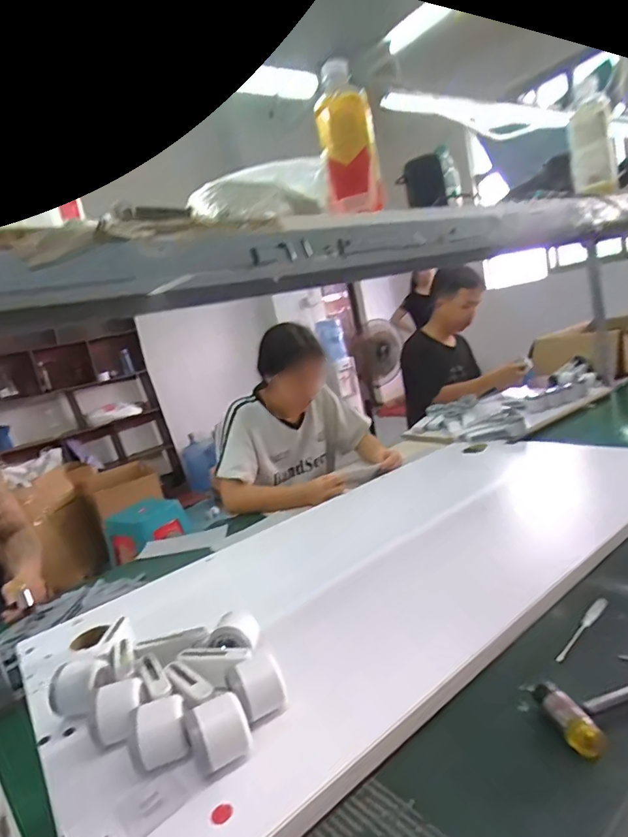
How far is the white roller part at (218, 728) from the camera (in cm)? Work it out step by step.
Edge pixels: (202, 702), (233, 763)
Real span ≈ 6.8 cm
Apparent span = √((233 - 202)² + (763 - 702)²) = 68 px
Focal length ≈ 500 px
Depth = focal length × real span / apparent span = 500 × 6.8 / 68 = 50.0 cm
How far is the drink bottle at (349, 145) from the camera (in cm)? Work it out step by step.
Edge pixels: (334, 58), (358, 213)
Real span ≈ 19.3 cm
Apparent span = √((358 - 334)² + (213 - 58)²) = 157 px
Depth = focal length × real span / apparent span = 500 × 19.3 / 157 = 61.5 cm
